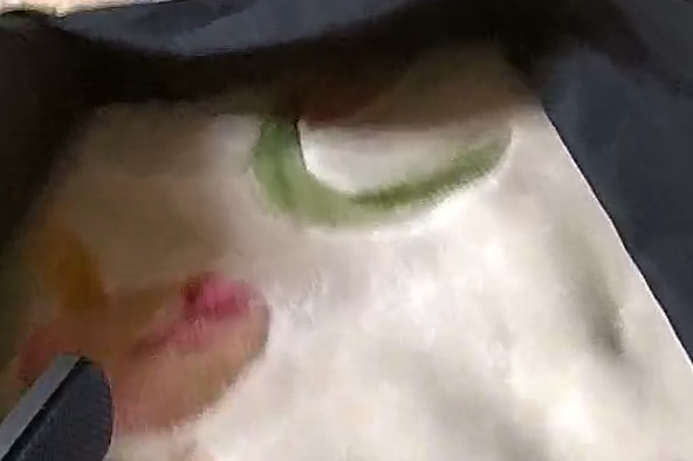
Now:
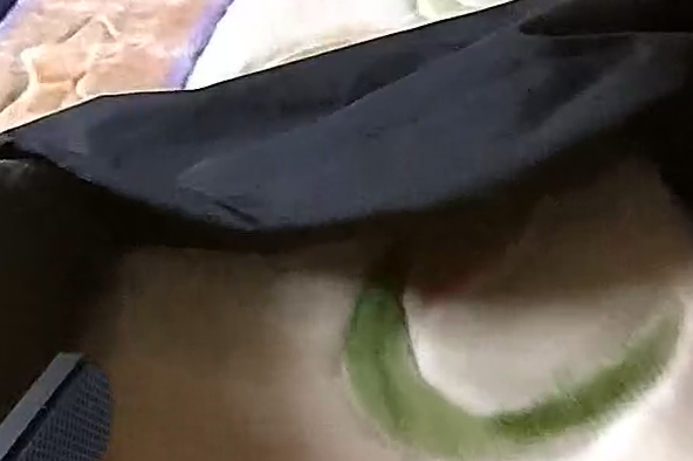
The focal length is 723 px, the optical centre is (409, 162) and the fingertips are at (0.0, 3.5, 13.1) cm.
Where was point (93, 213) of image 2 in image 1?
[71, 67]
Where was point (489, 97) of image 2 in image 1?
out of view
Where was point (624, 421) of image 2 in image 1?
[458, 198]
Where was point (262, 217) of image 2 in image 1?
[195, 50]
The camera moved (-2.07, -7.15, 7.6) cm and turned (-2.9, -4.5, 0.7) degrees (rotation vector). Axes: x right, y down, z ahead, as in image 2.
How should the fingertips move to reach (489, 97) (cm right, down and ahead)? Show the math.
Match in image 1: out of view, so can't triangulate
Depth by eye: about 22.1 cm
Right of the camera = (x - centre x) * depth / focal length = (489 - 409) * 22.1 / 723 = 2.4 cm
Down from the camera = (y - centre y) * depth / focal length = (97 - 162) * 22.1 / 723 = -2.0 cm
From the fingertips = (right, down, depth) - fingertips = (2.4, -2.0, 22.1) - (0.0, 3.5, 13.1) = (2.4, -5.5, 9.0) cm
Between the fingers? no
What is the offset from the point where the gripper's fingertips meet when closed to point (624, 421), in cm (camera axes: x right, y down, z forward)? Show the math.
Match in image 1: (458, 198)
Lens distortion: too large to triangulate
Depth by eye: about 18.6 cm
Right of the camera: about 6.0 cm
Down from the camera: about 7.2 cm
From the fingertips = (right, down, depth) - fingertips = (6.0, 7.2, 18.6) - (0.0, 3.5, 13.1) = (6.0, 3.7, 5.5) cm
Between the fingers? no
